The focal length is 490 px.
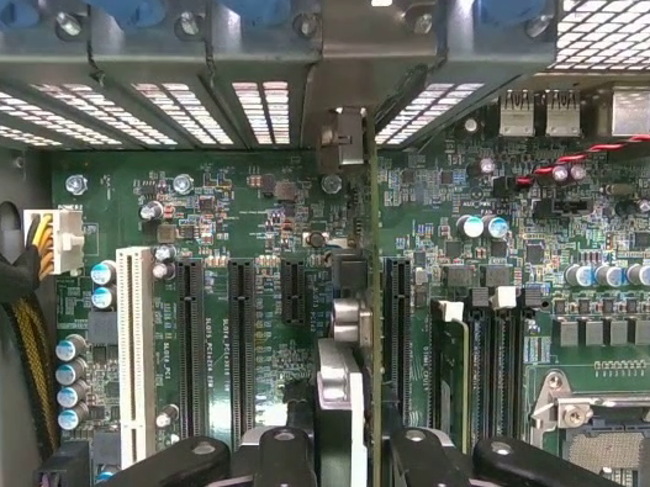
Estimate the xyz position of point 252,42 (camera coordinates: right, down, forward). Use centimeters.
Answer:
(-1.3, -3.5, 8.4)

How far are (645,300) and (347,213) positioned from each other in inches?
5.17

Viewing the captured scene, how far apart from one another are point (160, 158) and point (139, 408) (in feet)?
0.318

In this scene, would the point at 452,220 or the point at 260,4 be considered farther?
the point at 452,220

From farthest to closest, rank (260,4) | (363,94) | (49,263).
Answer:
(49,263), (363,94), (260,4)

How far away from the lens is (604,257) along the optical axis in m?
0.203

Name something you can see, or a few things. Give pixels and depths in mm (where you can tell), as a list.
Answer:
- gpu [365,308]
- open processor socket [622,430]: 204 mm

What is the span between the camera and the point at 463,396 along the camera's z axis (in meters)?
0.172

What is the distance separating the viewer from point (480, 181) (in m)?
0.199

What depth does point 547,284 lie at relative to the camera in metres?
0.202

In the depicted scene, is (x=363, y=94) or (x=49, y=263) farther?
(x=49, y=263)

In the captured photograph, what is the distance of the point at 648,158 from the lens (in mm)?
198

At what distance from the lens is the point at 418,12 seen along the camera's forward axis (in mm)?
84

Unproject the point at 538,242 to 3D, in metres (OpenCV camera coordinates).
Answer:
(0.088, -0.001, 0.201)

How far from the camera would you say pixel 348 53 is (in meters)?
0.085

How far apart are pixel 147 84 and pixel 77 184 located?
4.29 inches

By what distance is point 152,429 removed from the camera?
188mm

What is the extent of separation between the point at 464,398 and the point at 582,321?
0.217 ft
